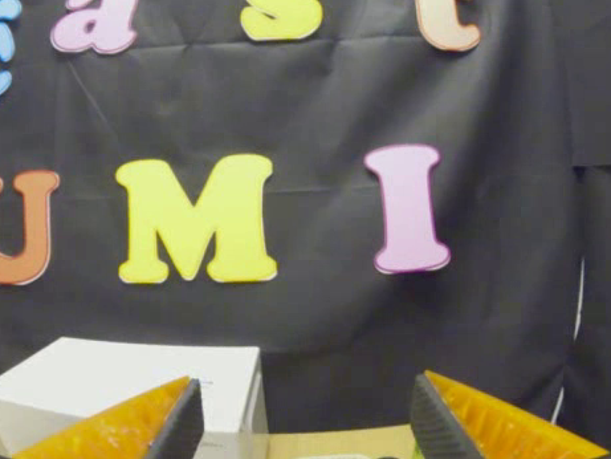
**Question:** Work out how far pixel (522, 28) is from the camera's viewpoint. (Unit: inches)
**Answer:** 34.6in

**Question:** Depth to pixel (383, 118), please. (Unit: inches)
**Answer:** 35.4in

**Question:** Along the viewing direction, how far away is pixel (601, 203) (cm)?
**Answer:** 80.4cm

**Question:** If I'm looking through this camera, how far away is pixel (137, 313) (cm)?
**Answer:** 89.3cm

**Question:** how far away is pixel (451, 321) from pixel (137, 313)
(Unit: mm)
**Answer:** 719mm

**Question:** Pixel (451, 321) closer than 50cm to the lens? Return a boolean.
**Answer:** false

